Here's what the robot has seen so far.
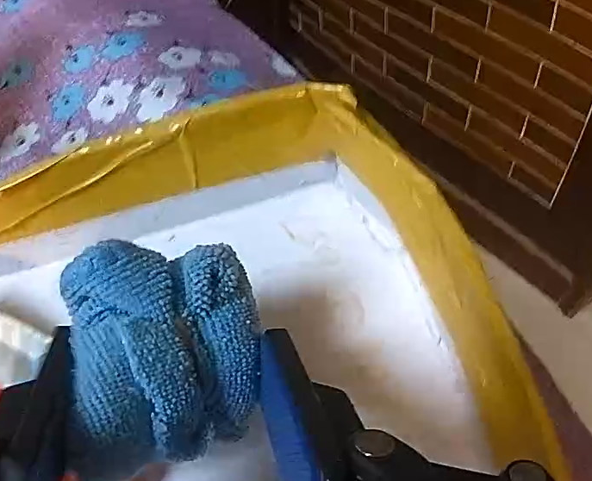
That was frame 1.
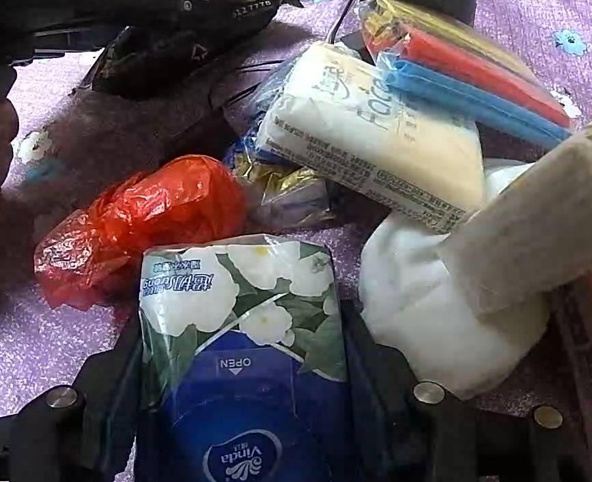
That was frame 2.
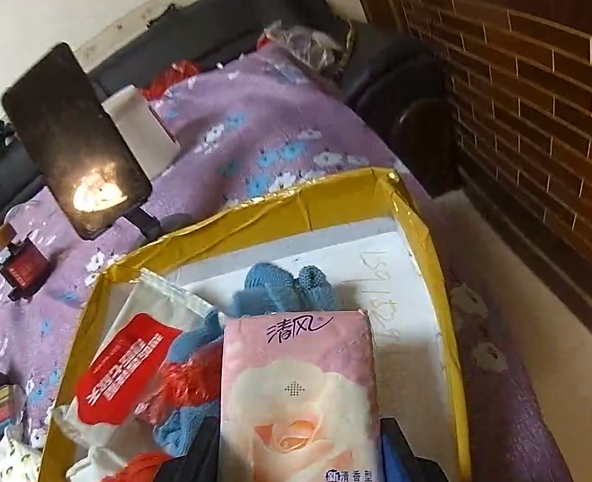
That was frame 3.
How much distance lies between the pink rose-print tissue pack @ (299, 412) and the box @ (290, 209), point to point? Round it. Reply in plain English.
Straight-line distance, the pink rose-print tissue pack @ (299, 412) to the box @ (290, 209): 14 centimeters.

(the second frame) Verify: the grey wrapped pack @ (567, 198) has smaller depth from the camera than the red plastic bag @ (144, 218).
yes

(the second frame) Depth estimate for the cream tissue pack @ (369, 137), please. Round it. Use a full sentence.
The camera is separated from the cream tissue pack @ (369, 137) by 11 centimeters.

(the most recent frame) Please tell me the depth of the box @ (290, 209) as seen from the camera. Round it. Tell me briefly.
The box @ (290, 209) lies at roughly 22 centimeters from the camera.

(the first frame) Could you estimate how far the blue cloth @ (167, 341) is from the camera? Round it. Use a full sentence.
The camera sees the blue cloth @ (167, 341) at a depth of 10 centimeters.

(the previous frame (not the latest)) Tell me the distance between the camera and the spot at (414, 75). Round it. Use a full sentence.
The spot at (414, 75) appears at a camera distance of 12 centimeters.

